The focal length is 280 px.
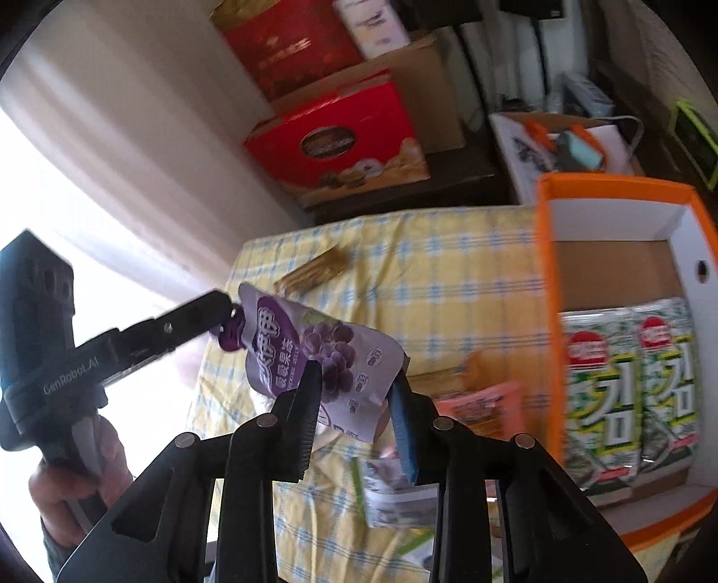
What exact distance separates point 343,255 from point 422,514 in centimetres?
25.0

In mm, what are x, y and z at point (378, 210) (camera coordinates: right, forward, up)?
(59, 586, 194)

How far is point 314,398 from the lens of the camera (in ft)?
0.323

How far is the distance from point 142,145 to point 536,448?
47.7 centimetres

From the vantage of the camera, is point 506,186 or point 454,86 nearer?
point 506,186

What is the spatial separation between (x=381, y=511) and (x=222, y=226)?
1.442 feet

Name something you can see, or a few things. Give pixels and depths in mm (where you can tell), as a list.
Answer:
- orange box (610, 211)
- purple grape pouch (314, 345): 129 mm

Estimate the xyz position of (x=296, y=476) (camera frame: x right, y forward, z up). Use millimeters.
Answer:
(-15, 64, -49)

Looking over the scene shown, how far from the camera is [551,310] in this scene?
4.80 inches

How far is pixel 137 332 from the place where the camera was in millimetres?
94

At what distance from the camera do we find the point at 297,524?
0.184 m

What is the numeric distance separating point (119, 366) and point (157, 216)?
0.303 metres

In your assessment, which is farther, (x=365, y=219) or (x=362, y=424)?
(x=365, y=219)

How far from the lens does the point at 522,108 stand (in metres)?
0.528

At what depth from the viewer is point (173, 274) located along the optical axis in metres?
0.361

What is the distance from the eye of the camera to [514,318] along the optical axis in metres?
0.192

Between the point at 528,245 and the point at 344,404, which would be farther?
the point at 528,245

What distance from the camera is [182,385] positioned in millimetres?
495
